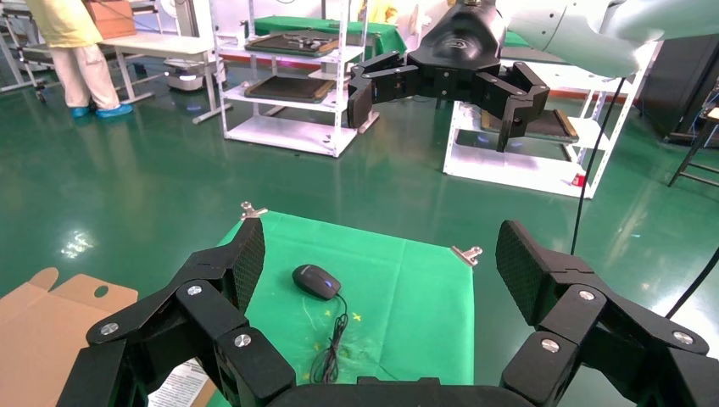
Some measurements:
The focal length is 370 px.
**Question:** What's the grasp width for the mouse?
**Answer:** 0.053 m

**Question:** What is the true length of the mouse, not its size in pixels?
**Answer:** 0.100 m

